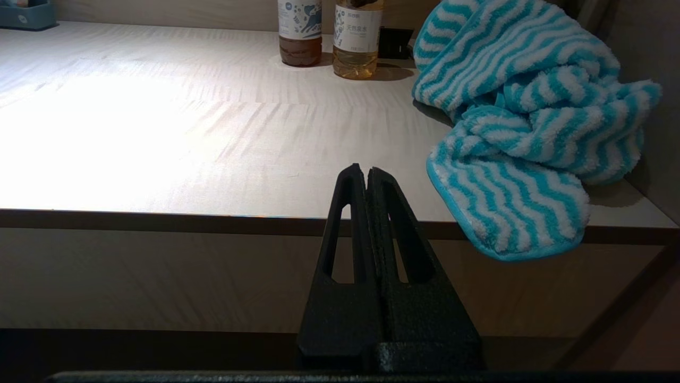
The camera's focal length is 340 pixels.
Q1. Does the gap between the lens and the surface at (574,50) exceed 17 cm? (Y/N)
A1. Y

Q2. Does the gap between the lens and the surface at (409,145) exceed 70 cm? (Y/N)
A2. N

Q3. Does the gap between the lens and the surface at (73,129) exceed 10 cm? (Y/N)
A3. Y

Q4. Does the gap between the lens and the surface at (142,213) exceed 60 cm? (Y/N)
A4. N

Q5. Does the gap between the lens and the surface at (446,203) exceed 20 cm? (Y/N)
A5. Y

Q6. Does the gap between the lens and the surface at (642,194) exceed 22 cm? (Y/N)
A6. Y

